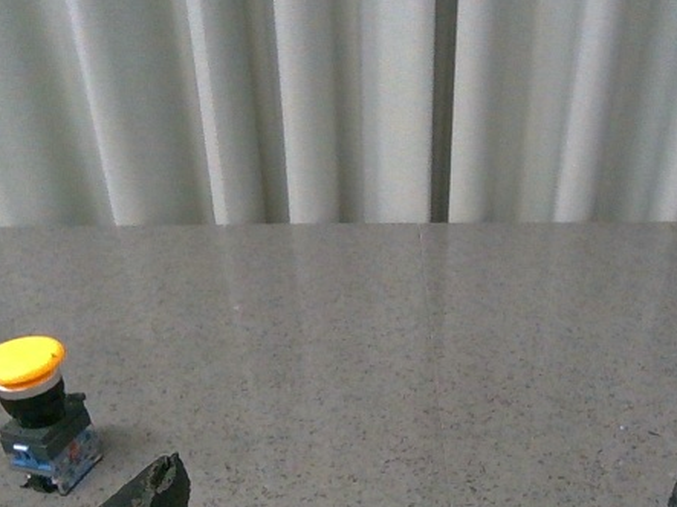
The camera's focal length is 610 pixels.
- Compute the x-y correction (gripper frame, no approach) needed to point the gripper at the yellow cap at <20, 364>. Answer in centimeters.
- left by 17.2 cm and down by 8.6 cm
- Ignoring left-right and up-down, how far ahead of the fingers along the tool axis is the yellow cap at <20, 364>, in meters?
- 0.165 m
